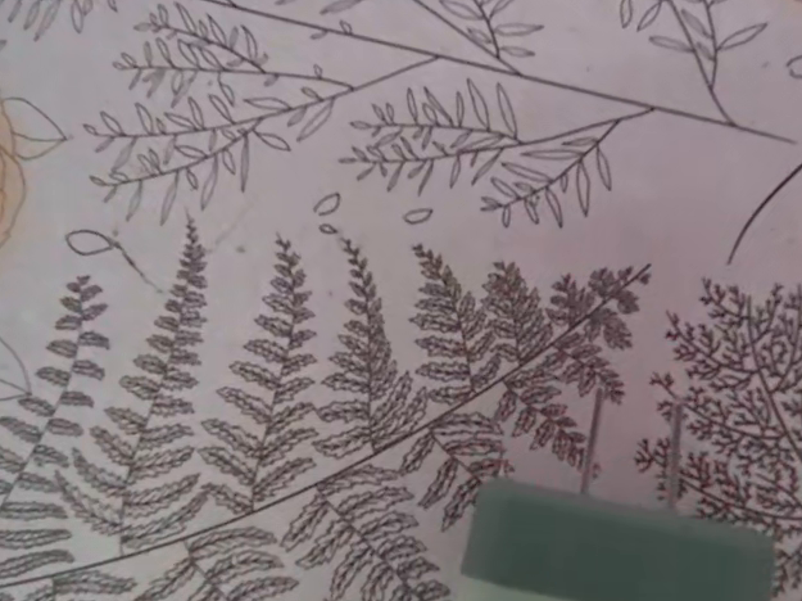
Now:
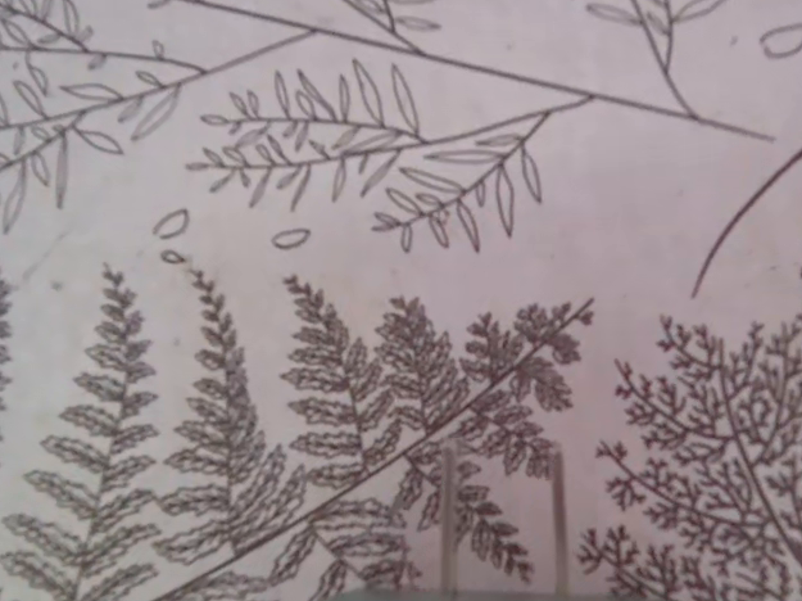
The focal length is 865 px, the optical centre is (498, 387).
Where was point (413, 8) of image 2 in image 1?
[514, 39]
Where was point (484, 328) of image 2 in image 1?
[565, 285]
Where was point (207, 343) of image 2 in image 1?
[353, 294]
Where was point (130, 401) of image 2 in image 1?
[295, 336]
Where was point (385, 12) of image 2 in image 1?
[492, 42]
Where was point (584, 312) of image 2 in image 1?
[643, 274]
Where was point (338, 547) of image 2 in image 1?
[451, 448]
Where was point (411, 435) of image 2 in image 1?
[507, 366]
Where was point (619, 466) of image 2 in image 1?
[667, 392]
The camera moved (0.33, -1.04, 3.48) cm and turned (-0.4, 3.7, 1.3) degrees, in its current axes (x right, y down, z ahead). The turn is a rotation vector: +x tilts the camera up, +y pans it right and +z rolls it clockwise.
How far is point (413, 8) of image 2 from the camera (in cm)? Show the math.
Match in image 1: (514, 39)
Lens distortion: small, but non-square pixels can throw off triangulation
Estimated depth ≈ 12.3 cm
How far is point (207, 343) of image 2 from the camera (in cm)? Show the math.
Match in image 1: (353, 294)
Lens distortion: small
Without the rotation = (353, 294) rotated by (0.4, -3.7, -1.3) degrees = (293, 291)
Shift in x = 293 - 207 = 86 px
Pixels from centre = 293 - 498 = -205 px
Depth = (focal length · move right - pixels from centre · move ahead) / shift = (865 · 0.33 - (-205) · 3.48) / 86 = (285.45 - (-713.4)) / 86 = 998.85 / 86 = 11.6 cm
